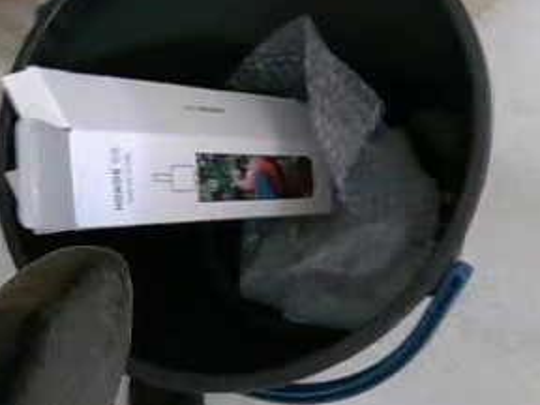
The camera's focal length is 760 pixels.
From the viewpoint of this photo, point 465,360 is 61 cm away.
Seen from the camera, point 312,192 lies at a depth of 60 cm.
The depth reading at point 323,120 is 49 cm.
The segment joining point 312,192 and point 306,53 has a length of 12 cm.
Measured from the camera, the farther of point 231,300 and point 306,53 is point 231,300.
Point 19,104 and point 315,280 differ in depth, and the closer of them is point 19,104.
